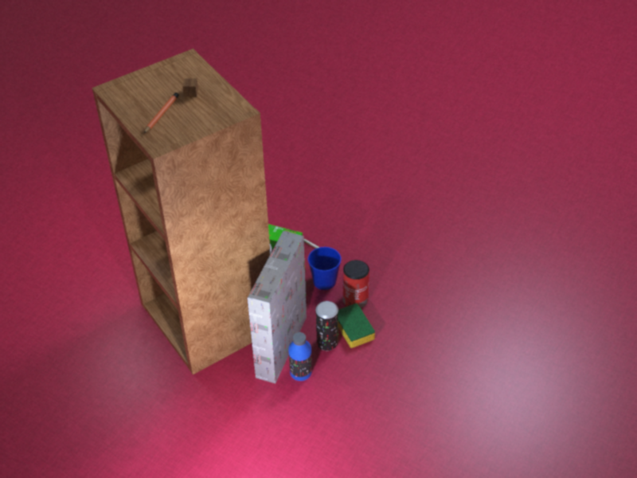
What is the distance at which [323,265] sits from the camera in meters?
2.522

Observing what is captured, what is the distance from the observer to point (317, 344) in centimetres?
236.8

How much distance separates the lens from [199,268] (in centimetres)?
209.4

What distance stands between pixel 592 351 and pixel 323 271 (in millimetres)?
692

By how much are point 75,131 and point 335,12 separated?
1.036m

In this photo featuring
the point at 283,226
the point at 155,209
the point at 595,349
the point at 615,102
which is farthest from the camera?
the point at 615,102

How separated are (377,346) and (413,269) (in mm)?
275

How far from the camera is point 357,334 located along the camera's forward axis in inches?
92.80

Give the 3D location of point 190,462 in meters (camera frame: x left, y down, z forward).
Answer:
(0.287, 0.501, 2.152)

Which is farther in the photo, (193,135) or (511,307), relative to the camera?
(511,307)

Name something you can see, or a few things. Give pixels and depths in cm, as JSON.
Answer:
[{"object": "sponge", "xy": [355, 326], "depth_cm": 237.6}, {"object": "cup", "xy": [324, 267], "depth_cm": 252.5}]

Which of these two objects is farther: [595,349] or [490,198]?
[490,198]

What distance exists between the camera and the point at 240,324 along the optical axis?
2.310 meters

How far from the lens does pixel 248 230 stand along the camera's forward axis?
211.4 cm

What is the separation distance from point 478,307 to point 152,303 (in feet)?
2.735

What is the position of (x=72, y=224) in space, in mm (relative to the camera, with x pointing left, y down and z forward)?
(689, -41, 2682)

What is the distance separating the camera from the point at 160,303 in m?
2.453

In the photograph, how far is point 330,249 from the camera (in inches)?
97.84
